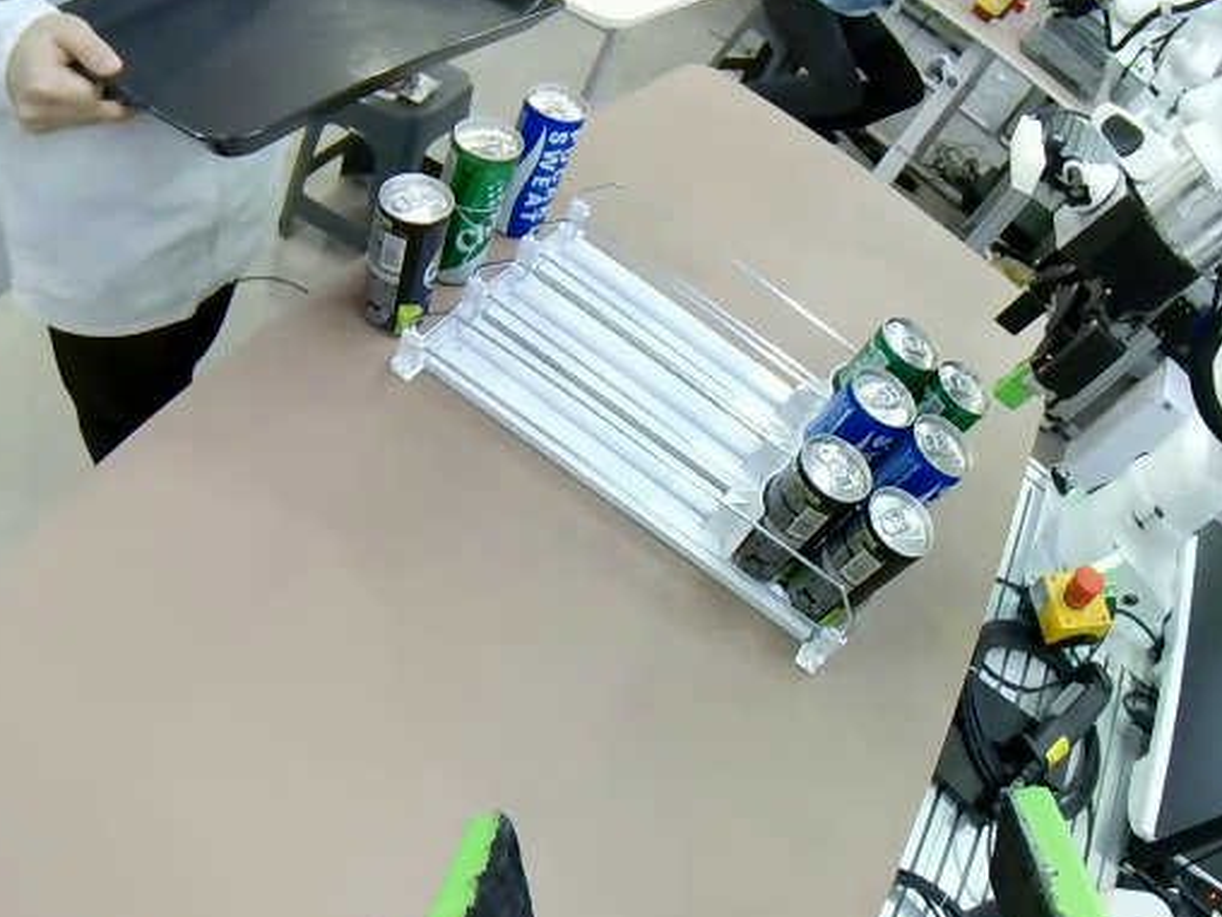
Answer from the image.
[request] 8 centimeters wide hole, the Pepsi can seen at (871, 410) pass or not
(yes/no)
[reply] Yes.
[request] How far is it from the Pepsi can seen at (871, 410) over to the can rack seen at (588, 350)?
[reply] Best guess: 23.8 centimeters.
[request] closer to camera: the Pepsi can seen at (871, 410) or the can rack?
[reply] The Pepsi can is closer to the camera.
